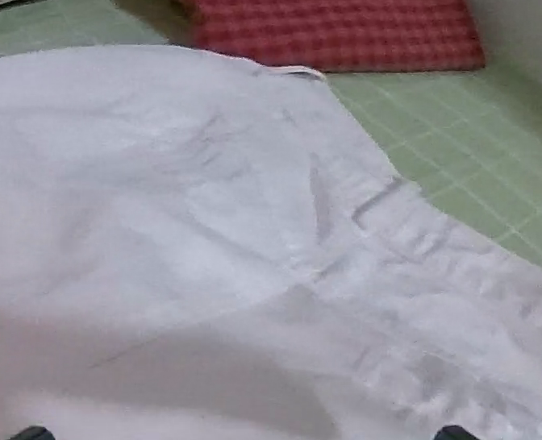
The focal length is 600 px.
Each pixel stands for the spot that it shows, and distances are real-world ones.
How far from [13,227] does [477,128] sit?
0.323 meters

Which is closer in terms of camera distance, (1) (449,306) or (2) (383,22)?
(1) (449,306)

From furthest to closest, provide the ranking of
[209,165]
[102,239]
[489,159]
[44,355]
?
[489,159] → [209,165] → [102,239] → [44,355]

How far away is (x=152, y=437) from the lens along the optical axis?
0.185m

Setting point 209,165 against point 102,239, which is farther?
point 209,165

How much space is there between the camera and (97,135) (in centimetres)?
28.5

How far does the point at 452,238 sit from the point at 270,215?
91 mm

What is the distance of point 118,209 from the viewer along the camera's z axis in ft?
0.827

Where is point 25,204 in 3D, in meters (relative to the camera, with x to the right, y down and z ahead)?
(-0.106, -0.008, 0.246)

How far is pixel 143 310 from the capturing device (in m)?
0.219

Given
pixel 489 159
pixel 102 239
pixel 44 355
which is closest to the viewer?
pixel 44 355

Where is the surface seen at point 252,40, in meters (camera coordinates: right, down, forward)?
(-0.012, -0.125, 0.405)

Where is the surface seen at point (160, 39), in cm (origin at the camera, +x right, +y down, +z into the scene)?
(-8.3, -14.0, 44.3)

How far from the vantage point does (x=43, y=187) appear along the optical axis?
0.255 m

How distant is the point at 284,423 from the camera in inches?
7.62

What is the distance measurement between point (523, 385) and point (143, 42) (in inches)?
13.88

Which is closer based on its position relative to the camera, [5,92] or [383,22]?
[5,92]

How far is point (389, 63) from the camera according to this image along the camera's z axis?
448 mm

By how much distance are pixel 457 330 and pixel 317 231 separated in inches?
3.03

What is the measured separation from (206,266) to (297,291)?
1.52 inches

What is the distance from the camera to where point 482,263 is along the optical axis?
0.908ft

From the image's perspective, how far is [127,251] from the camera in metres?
0.238

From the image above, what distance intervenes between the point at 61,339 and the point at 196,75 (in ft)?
0.604
